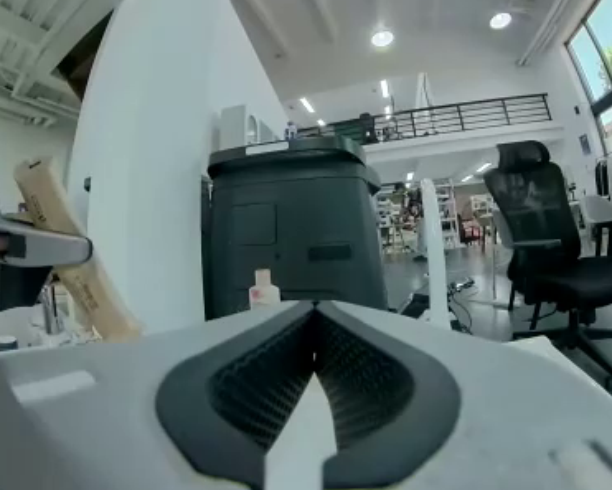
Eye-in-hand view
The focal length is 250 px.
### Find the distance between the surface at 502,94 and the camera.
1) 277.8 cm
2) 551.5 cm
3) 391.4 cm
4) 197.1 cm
3

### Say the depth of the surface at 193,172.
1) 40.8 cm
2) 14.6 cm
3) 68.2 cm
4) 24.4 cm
3

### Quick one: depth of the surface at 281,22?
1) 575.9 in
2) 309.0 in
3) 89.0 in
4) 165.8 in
4

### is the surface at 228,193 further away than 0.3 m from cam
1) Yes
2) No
1

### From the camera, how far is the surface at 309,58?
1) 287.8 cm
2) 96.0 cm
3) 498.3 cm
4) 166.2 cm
3

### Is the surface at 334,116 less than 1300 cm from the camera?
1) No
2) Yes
2

